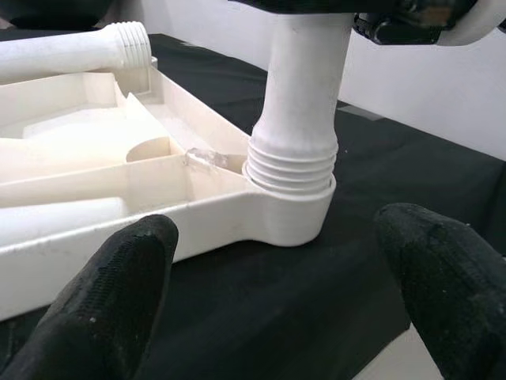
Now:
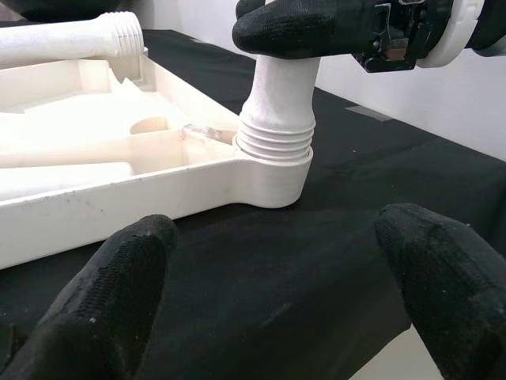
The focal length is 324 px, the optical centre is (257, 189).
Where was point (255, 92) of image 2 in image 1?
[270, 113]
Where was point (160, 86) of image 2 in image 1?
[167, 99]
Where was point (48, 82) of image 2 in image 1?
[51, 97]
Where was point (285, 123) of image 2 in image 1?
[304, 149]
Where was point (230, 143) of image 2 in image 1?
[239, 172]
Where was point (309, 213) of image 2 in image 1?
[331, 251]
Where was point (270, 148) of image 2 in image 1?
[286, 179]
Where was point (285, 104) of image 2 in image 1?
[304, 129]
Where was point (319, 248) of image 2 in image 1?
[344, 297]
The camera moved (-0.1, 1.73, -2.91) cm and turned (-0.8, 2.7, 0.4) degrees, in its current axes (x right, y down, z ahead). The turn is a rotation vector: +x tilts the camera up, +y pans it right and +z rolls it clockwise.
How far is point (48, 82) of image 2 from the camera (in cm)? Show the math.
Match in image 1: (51, 97)
Lens distortion: small
Without the rotation = (51, 97) rotated by (0.8, -2.7, -0.4) degrees = (27, 91)
Parallax in x = 27 - 48 = -21 px
Pixels from centre = 27 - 257 = -230 px
Depth = (focal length × move right - pixels from centre × move ahead) / parallax = (324 × (-0.1) - (-230) × (-2.91)) / (-21) = (-32.4 - 669.3) / (-21) = -701.7 / (-21) = 33.4 cm
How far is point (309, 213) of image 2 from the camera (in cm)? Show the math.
Match in image 1: (331, 251)
Lens distortion: small
Without the rotation = (331, 251) rotated by (0.8, -2.7, -0.4) degrees = (315, 245)
Parallax in y = 245 - 213 = 32 px
Pixels from centre = 245 - 189 = 56 px
Depth = (focal length × move down - pixels from centre × move ahead) / parallax = (324 × 1.73 - 56 × (-2.91)) / 32 = (560.52 - (-162.96)) / 32 = 723.48 / 32 = 22.6 cm
